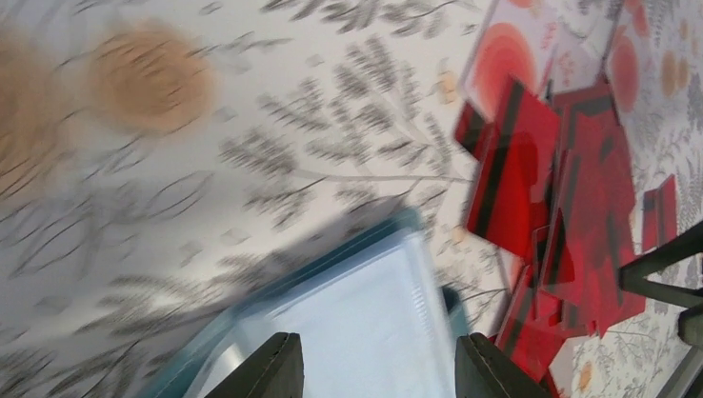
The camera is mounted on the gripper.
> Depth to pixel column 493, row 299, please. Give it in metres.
Approximately 0.213m
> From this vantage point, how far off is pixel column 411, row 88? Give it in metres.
Approximately 0.168m
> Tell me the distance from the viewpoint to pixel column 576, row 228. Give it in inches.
Approximately 9.9in
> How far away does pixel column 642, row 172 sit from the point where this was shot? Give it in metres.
Approximately 0.329m
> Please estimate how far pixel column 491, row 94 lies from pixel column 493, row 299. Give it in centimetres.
Approximately 10.5cm
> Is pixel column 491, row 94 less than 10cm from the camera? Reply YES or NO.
NO
